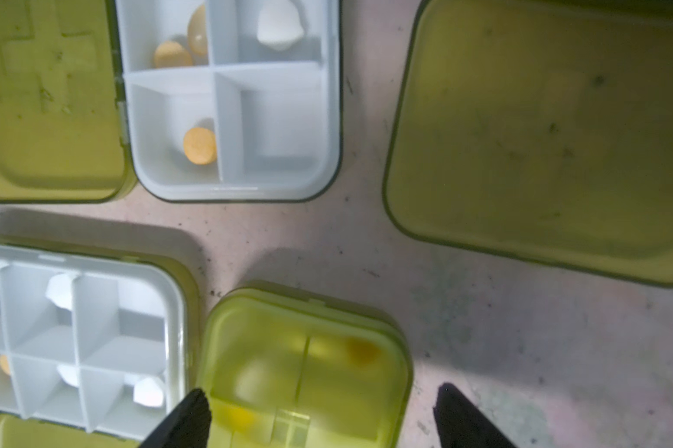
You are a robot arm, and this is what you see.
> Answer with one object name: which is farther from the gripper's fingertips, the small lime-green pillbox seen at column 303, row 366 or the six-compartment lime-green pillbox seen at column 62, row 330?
The six-compartment lime-green pillbox.
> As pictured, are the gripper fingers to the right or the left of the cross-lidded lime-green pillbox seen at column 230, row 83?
Right.
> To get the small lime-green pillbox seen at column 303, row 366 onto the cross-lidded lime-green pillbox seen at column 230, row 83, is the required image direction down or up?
Up.
